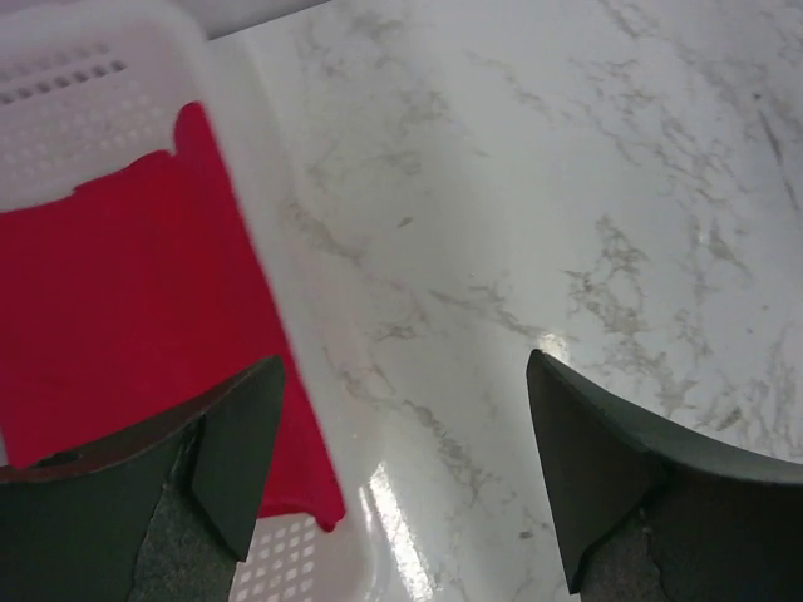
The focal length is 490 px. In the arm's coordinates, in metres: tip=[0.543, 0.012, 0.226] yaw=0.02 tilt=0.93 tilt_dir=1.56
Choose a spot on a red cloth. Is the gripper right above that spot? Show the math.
Red cloth: at (138, 301)
Where the gripper would land: (394, 341)
Error right in the image ≈ -0.174 m
Error up in the image ≈ 0.027 m
Image right, in the arm's axes = (cos(yaw), sin(yaw)) = (cos(0.02), sin(0.02)) = (1.000, 0.020)
Image up, in the arm's axes = (-sin(yaw), cos(yaw)) = (-0.020, 1.000)
Move = error right × image right + error up × image up = -0.174 × (1.000, 0.020) + 0.027 × (-0.020, 1.000) = (-0.175, 0.024) m
Goal = tip + move = (0.543, 0.012) + (-0.175, 0.024) = (0.368, 0.036) m
Length of the move = √((-0.175)² + 0.024²) = 0.177 m
Lined up (within 0.02 m)? 0.177 ≥ 0.02, so no
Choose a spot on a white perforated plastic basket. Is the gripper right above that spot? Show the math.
White perforated plastic basket: at (98, 74)
Where the gripper would land: (394, 341)
Error right in the image ≈ -0.169 m
Error up in the image ≈ 0.153 m
Image right, in the arm's axes = (cos(yaw), sin(yaw)) = (cos(0.02), sin(0.02)) = (1.000, 0.020)
Image up, in the arm's axes = (-sin(yaw), cos(yaw)) = (-0.020, 1.000)
Move = error right × image right + error up × image up = -0.169 × (1.000, 0.020) + 0.153 × (-0.020, 1.000) = (-0.172, 0.150) m
Goal = tip + move = (0.543, 0.012) + (-0.172, 0.150) = (0.371, 0.162) m
Length of the move = √((-0.172)² + 0.150²) = 0.228 m
Lined up (within 0.02 m)? 0.228 ≥ 0.02, so no
